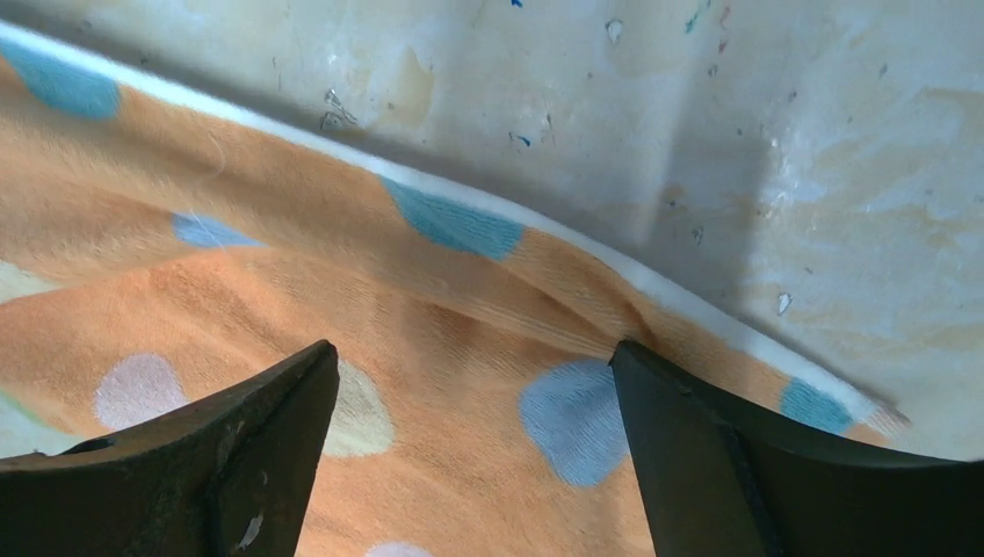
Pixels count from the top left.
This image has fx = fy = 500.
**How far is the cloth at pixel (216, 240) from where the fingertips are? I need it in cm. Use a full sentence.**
The separation between the fingertips and the cloth measures 9.9 cm.

